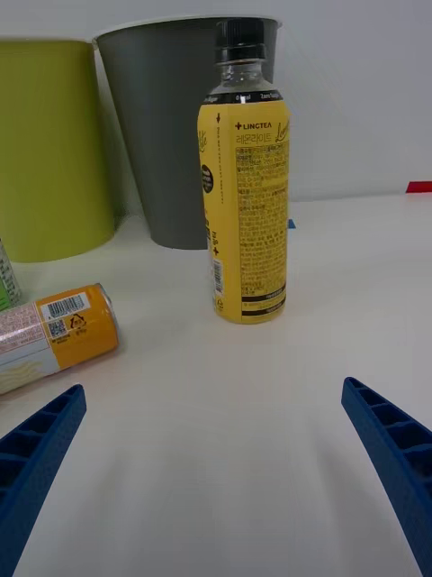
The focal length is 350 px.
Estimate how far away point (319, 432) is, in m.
0.198
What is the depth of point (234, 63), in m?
0.212
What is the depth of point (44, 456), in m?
0.105
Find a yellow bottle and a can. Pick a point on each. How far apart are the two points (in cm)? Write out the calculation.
Yellow bottle: pixel (243, 189), depth ≈ 23.2 cm
Can: pixel (54, 335), depth ≈ 23.1 cm
Difference across the image ≈ 15.7 cm
Depth difference = 23.2 - 23.1 = 0.1 cm
Straight-line distance = √(difference across the image² + depth difference²) = √(15.7² + 0.1²) = 15.7 cm
